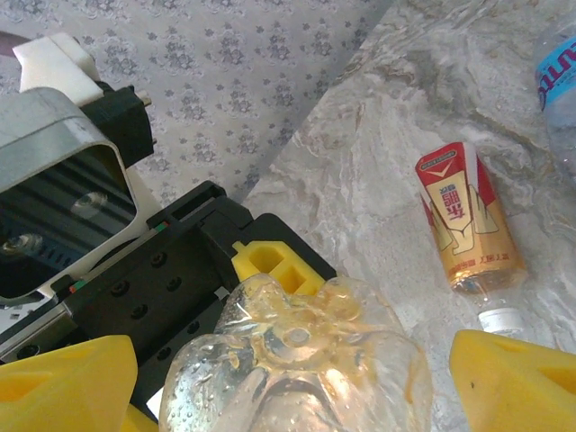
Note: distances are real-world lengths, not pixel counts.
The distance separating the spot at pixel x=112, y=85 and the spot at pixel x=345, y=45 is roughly 42 cm.
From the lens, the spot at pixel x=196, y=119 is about 62 cm away.
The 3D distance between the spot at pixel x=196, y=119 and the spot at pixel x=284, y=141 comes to 19 cm.
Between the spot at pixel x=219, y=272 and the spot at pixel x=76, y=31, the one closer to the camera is the spot at pixel x=219, y=272.
